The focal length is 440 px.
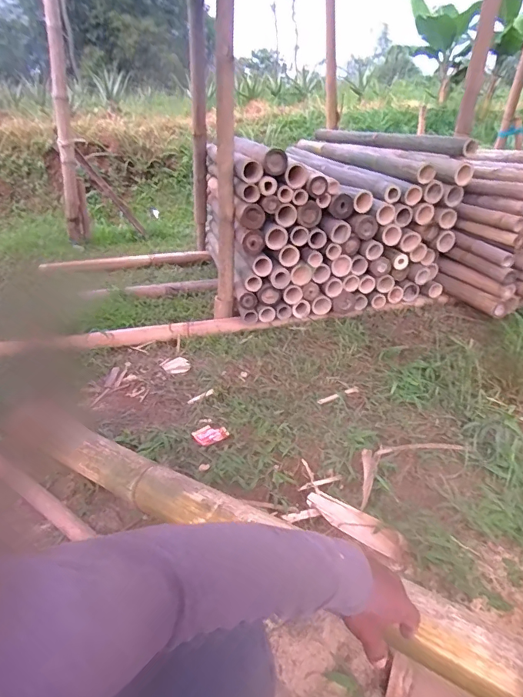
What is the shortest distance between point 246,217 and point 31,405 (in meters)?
0.944

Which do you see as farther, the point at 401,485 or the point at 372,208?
the point at 372,208

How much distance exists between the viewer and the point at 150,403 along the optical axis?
1384 millimetres

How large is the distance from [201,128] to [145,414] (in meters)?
1.935

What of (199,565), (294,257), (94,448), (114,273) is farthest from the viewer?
(114,273)

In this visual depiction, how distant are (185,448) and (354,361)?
688mm

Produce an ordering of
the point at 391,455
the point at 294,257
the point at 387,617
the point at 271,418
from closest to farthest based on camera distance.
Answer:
the point at 387,617 → the point at 391,455 → the point at 271,418 → the point at 294,257

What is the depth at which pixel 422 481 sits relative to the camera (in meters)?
1.088

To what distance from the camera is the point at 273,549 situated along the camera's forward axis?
1.322 feet

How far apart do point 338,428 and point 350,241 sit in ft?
2.643

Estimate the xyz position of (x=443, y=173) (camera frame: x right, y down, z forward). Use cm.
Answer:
(69.4, -66.7, 169.1)

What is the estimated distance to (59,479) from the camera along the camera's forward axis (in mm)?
1073

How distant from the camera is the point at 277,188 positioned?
5.129 feet

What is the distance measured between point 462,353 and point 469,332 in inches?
10.14

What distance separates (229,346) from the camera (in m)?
1.680

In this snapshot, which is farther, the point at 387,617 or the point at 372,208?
the point at 372,208

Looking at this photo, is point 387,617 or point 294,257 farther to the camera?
point 294,257

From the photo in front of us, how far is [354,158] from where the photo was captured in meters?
2.215

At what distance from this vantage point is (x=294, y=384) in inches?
56.90

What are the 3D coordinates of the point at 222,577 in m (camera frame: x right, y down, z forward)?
(-0.032, 0.187, 0.363)

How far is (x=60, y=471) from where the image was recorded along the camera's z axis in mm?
1076

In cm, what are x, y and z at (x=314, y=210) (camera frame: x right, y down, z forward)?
(19.7, -50.8, 163.0)

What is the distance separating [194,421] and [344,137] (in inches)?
82.46
